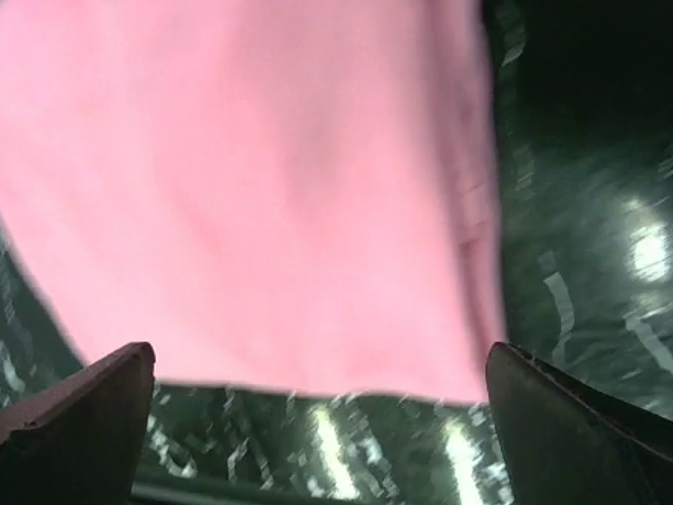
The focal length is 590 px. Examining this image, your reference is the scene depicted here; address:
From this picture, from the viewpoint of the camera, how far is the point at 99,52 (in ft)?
0.773

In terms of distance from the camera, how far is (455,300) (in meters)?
0.221

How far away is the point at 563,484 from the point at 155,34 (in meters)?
0.203

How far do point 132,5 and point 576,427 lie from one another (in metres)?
0.208

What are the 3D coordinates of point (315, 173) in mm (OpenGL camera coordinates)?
(-8, 30, -227)

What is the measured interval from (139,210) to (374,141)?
0.373 ft

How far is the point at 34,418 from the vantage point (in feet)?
0.309

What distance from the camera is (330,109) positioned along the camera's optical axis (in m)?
0.218

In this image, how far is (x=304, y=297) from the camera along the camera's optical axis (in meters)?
0.249

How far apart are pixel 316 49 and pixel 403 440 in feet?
0.635

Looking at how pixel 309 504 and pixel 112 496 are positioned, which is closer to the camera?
pixel 112 496

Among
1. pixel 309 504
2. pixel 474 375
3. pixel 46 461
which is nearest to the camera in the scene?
pixel 46 461

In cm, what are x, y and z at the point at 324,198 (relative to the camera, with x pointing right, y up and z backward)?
(-0.5, 2.0, -22.8)

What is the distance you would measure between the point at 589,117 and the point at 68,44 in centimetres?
20.0

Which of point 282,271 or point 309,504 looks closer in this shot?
point 282,271

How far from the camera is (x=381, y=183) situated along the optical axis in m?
0.216

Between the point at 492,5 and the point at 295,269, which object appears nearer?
the point at 492,5

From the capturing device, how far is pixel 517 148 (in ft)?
0.704

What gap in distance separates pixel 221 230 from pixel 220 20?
0.269 ft

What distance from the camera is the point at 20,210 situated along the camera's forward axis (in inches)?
11.65

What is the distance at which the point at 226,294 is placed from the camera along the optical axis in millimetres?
264

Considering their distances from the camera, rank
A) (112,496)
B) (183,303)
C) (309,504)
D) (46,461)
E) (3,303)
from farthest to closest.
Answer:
(3,303)
(309,504)
(183,303)
(112,496)
(46,461)

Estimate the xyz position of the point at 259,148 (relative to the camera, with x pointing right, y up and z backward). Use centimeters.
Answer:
(-3.0, 4.0, -23.1)
